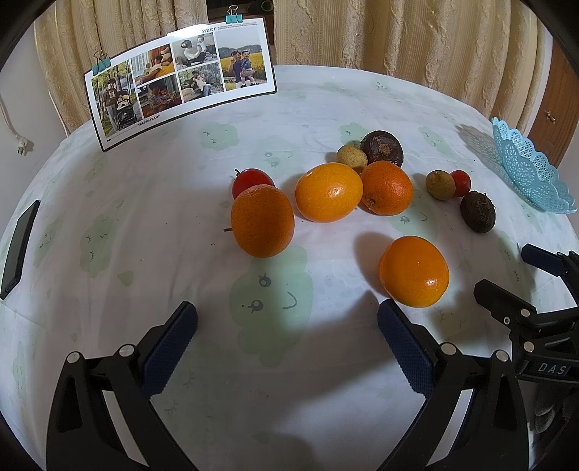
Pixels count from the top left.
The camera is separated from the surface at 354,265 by 13 cm.
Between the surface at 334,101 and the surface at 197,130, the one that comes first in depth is the surface at 197,130.
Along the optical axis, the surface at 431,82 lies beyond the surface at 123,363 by 42 cm.
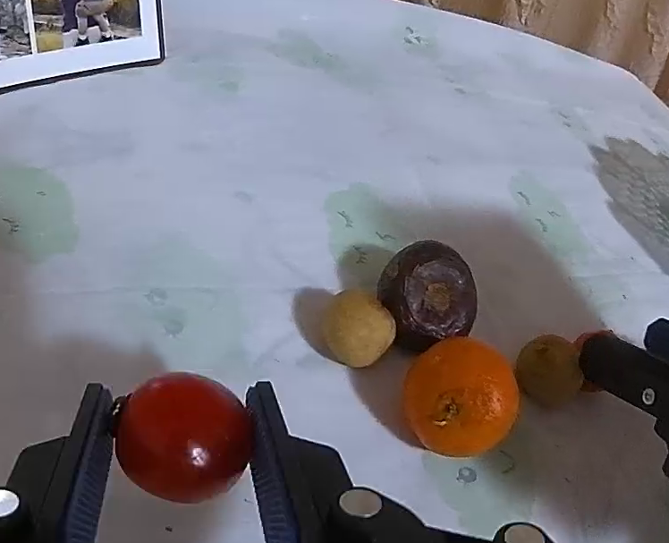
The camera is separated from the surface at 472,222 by 28 cm.
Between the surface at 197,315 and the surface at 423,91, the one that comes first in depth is the surface at 197,315.
